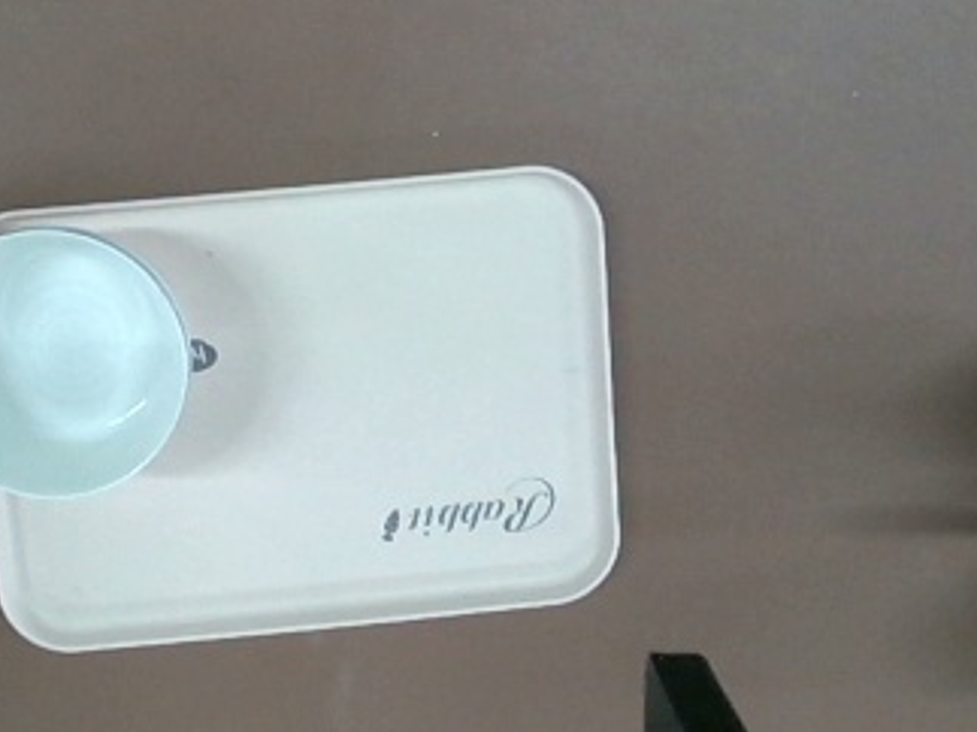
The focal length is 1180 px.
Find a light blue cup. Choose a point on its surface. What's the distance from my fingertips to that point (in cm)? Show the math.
Where the fingertips would meet: at (305, 680), depth ≈ 16.4 cm
Light blue cup: at (49, 337), depth ≈ 54.7 cm
Forward = object depth - fingertip depth = 54.7 - 16.4 = 38.3 cm
Right of the fingertips ≈ -14.3 cm
Down from the fingertips ≈ -1.6 cm
Total distance = sqrt(forward^2 + right^2 + down^2) = sqrt(38.3^2 + (-14.3)^2 + (-1.6)^2) = 40.9 cm
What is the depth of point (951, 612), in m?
0.605
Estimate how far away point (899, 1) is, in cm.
55.5
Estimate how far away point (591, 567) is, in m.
0.589
